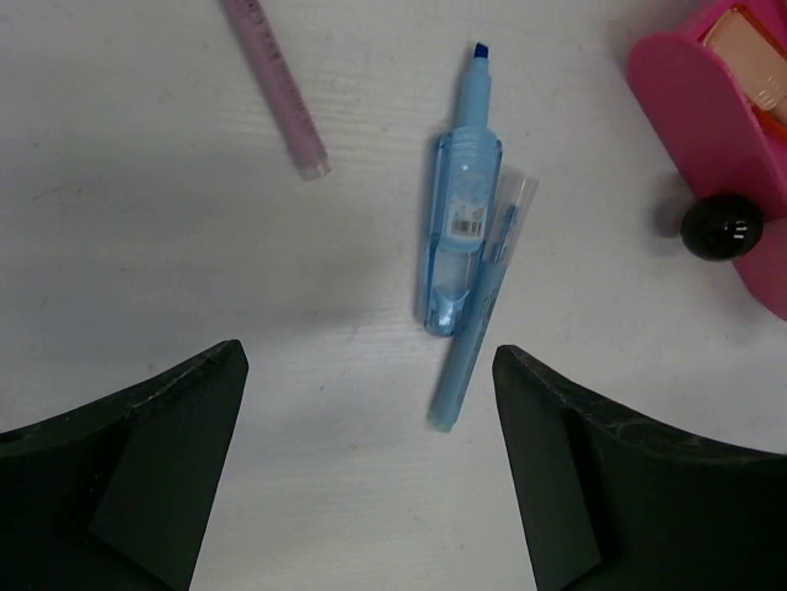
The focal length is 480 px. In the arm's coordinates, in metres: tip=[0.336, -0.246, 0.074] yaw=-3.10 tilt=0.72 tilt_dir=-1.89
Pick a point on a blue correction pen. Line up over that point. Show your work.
Blue correction pen: at (469, 156)
Spot straight below the gripper: (331, 311)
Gap right in the picture ≈ 0.052 m
Gap up in the picture ≈ 0.063 m
Picture right, in the arm's axes = (cos(yaw), sin(yaw)) = (cos(-3.10), sin(-3.10)) = (-0.999, -0.042)
Picture up, in the arm's axes = (-sin(yaw), cos(yaw)) = (0.042, -0.999)
Move = gap right * picture right + gap up * picture up = 0.052 * (-0.999, -0.042) + 0.063 * (0.042, -0.999) = (-0.049, -0.065) m
Goal = tip + move = (0.336, -0.246) + (-0.049, -0.065) = (0.287, -0.311) m
Length of the move = sqrt((-0.049)^2 + (-0.065)^2) = 0.081 m
Lined up before moving (within 0.02 m)? 0.081 >= 0.02, so no
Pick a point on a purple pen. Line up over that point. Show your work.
Purple pen: at (252, 27)
Spot straight below the gripper: (331, 311)
Gap right in the picture ≈ -0.028 m
Gap up in the picture ≈ 0.103 m
Picture right, in the arm's axes = (cos(yaw), sin(yaw)) = (cos(-3.10), sin(-3.10)) = (-0.999, -0.042)
Picture up, in the arm's axes = (-sin(yaw), cos(yaw)) = (0.042, -0.999)
Move = gap right * picture right + gap up * picture up = -0.028 * (-0.999, -0.042) + 0.103 * (0.042, -0.999) = (0.032, -0.102) m
Goal = tip + move = (0.336, -0.246) + (0.032, -0.102) = (0.368, -0.348) m
Length of the move = sqrt(0.032^2 + (-0.102)^2) = 0.107 m
Lined up before moving (within 0.02 m)? 0.107 >= 0.02, so no
